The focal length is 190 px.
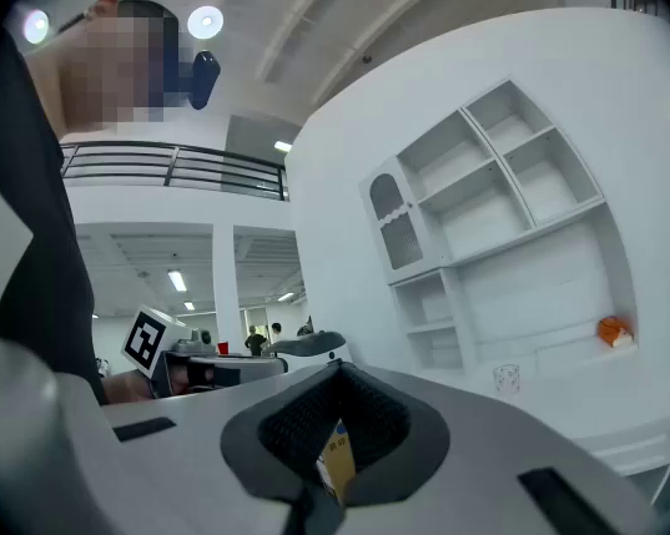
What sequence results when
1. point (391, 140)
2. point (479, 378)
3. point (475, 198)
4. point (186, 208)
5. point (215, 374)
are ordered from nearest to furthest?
1. point (215, 374)
2. point (479, 378)
3. point (475, 198)
4. point (391, 140)
5. point (186, 208)

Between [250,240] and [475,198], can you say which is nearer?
[475,198]

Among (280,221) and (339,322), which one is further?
(280,221)

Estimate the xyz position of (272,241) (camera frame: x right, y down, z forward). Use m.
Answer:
(-0.942, -0.398, 2.776)

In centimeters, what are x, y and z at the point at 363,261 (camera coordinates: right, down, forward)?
(22.2, -4.9, 144.5)

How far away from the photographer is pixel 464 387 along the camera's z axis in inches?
22.83

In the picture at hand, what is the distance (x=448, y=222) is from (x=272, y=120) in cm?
388.1

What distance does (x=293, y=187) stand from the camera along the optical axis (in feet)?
7.887

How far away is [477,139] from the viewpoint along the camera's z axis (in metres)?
0.675

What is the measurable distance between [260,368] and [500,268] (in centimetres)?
103.6

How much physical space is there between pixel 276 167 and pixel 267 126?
139.5cm

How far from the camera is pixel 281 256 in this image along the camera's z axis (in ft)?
11.105

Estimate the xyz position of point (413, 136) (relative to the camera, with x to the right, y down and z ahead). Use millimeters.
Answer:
(514, -883, 1064)

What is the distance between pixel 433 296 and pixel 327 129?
199.5 cm

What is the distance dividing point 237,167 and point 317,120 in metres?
1.286

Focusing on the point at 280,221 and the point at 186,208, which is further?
the point at 280,221

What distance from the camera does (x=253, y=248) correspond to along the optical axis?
285.3 centimetres

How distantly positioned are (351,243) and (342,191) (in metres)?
0.501

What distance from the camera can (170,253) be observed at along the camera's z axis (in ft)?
7.689

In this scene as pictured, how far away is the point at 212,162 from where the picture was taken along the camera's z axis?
222.4cm

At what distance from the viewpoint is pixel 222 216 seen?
6.104ft

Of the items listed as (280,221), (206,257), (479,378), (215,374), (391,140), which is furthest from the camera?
(206,257)

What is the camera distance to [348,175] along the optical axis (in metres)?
1.573
